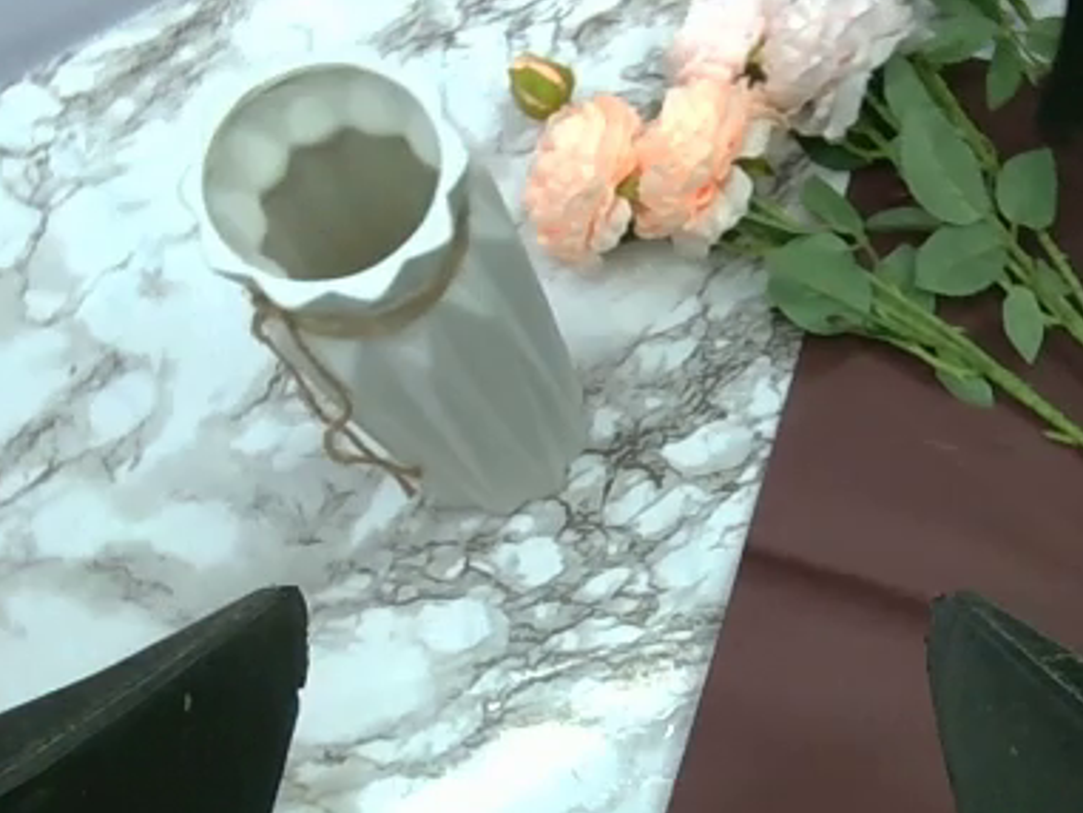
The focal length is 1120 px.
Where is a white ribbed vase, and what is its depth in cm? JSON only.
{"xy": [351, 206], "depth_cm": 31.3}
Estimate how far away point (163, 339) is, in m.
0.518
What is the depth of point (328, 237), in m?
0.315
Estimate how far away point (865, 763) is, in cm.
46.1
